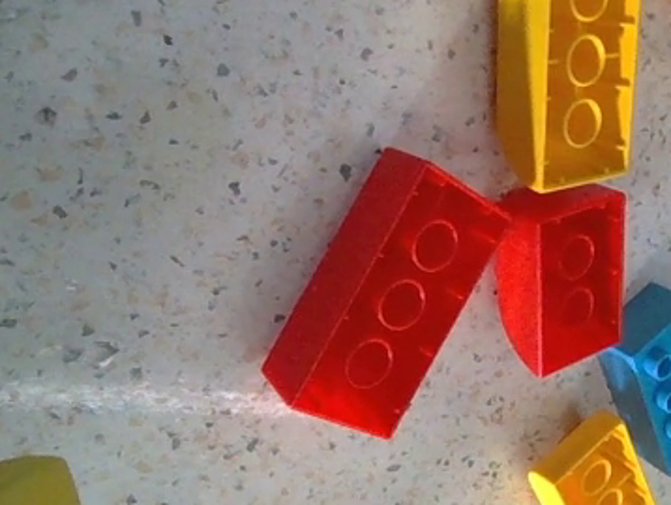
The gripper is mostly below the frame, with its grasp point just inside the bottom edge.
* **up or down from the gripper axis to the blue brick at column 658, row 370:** Down.
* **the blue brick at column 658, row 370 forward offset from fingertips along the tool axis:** 5.0 inches.
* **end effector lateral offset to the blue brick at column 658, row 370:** Right 2.8 inches.
